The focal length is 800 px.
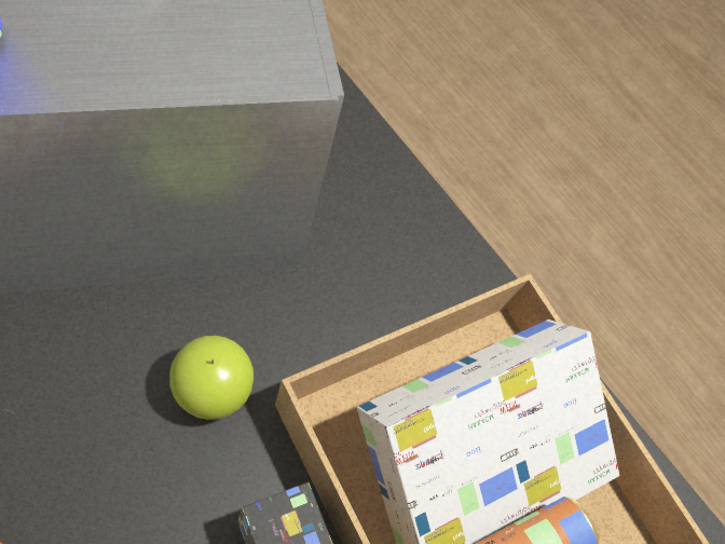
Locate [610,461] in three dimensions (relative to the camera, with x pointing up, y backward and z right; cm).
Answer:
(-18.8, -80.9, 24.5)

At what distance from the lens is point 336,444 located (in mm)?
826

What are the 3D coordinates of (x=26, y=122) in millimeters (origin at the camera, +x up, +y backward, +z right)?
(116, -607, -260)

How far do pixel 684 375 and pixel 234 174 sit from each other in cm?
157.0

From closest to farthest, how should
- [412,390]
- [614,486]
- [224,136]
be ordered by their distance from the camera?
1. [224,136]
2. [412,390]
3. [614,486]

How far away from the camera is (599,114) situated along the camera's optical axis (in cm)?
232.6

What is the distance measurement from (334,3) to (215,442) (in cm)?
181.3

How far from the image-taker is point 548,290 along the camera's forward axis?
2016 millimetres

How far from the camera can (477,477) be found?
0.741m

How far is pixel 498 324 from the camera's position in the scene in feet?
3.046

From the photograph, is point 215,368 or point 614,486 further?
point 614,486

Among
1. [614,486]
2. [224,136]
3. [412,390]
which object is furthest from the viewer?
[614,486]

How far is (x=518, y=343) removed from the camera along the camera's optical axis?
0.791 m

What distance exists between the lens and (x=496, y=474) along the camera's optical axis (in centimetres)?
75.1

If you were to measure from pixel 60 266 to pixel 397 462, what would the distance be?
39.6cm

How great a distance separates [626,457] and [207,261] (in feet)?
1.578

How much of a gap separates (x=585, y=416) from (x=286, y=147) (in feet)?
1.263

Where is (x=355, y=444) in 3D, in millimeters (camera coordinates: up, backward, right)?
(-178, -830, -7)

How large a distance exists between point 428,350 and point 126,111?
17.08 inches

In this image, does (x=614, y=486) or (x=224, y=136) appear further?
(x=614, y=486)

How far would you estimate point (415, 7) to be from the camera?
7.867 ft

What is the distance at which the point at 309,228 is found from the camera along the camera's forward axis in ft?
2.783
